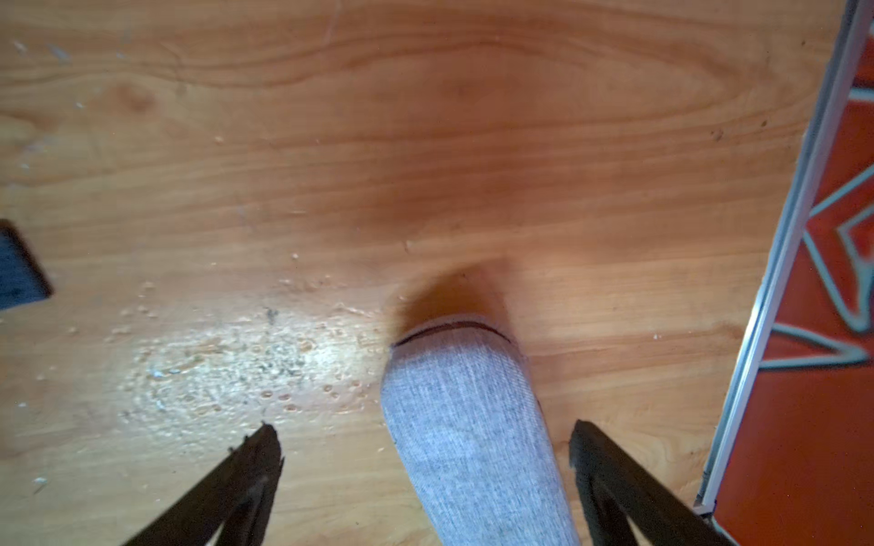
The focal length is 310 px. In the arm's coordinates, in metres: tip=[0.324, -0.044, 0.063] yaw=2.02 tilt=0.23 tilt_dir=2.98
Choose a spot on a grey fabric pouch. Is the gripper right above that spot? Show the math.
Grey fabric pouch: pixel (472, 426)
Going straight down, the gripper lands at: (417, 392)
Offset right in the image ~ 0.020 m
Offset up in the image ~ -0.012 m
Image right, in the arm's axes = (cos(yaw), sin(yaw)) = (cos(2.02), sin(2.02)) = (-0.434, 0.901)
Image up, in the arm's axes = (-sin(yaw), cos(yaw)) = (-0.901, -0.434)
Move = offset right * image right + offset up * image up = 0.020 * (-0.434, 0.901) + (-0.012) * (-0.901, -0.434) = (0.002, 0.023) m
Goal = tip + move = (0.324, -0.044) + (0.002, 0.023) = (0.326, -0.021) m
Distance to move = sqrt(0.002**2 + 0.023**2) = 0.023 m
Lined up (within 0.02 m)? 0.023 >= 0.02, so no
